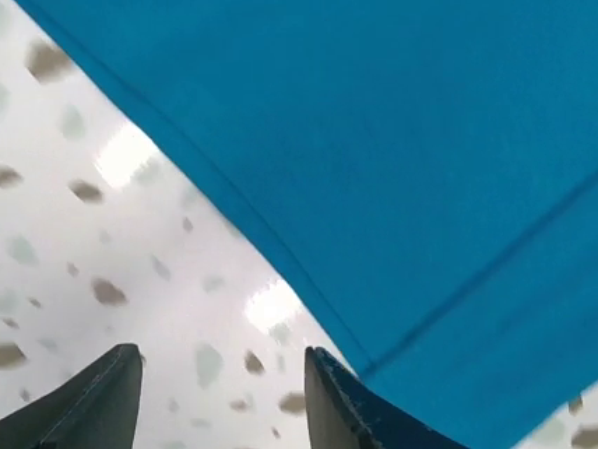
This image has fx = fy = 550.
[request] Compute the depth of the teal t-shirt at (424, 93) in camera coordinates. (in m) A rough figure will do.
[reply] 0.25 meters.
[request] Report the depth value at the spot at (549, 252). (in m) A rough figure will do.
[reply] 0.27 meters.
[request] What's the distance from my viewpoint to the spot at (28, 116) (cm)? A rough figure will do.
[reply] 24 centimeters.
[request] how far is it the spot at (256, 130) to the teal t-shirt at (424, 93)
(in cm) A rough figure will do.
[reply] 8 centimeters.
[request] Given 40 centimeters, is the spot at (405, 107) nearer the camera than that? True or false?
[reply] True.
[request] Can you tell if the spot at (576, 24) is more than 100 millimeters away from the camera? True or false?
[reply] True.
